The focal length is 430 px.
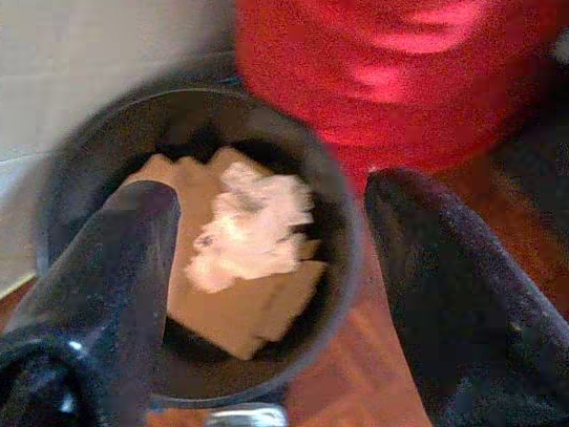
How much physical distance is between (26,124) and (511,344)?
37.4 cm

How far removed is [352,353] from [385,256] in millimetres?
552

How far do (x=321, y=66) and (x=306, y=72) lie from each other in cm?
1.8

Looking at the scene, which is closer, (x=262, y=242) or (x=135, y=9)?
(x=135, y=9)

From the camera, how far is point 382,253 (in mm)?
94

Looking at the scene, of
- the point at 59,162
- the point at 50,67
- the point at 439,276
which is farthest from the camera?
the point at 59,162

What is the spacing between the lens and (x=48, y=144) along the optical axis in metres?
0.369

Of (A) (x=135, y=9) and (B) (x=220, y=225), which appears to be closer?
(A) (x=135, y=9)

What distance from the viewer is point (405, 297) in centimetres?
8.1

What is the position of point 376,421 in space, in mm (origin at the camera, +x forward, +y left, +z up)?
(594, -129, -292)

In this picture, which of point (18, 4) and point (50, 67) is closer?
point (18, 4)

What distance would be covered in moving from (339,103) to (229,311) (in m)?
0.277

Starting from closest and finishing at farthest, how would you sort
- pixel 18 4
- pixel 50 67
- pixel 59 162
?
1. pixel 18 4
2. pixel 50 67
3. pixel 59 162

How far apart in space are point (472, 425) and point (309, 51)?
251 mm

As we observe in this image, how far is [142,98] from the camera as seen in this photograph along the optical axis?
0.389m

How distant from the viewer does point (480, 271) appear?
6.2 centimetres

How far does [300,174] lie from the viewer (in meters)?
0.453

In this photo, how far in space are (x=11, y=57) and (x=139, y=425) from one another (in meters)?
0.290

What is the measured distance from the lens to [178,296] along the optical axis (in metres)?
0.500

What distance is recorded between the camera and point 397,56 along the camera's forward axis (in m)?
0.278

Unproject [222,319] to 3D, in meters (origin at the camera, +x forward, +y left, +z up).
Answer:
(0.490, 0.073, -0.123)

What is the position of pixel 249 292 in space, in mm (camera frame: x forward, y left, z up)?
(496, 42, -92)

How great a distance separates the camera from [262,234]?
490mm
